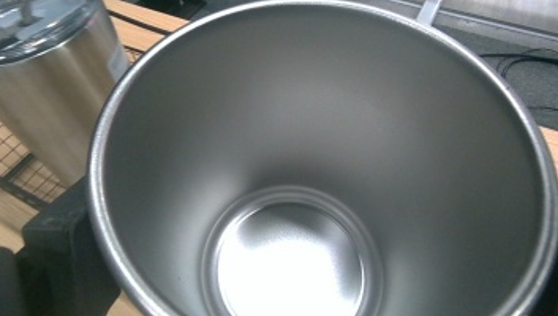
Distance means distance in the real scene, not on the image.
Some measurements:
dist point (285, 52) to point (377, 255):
7.0 cm
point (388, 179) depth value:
10.4 cm
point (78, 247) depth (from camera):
6.2 cm
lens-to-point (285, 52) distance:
9.4 cm
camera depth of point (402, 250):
10.1 cm
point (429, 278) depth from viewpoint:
9.0 cm
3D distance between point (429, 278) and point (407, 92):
4.9 cm
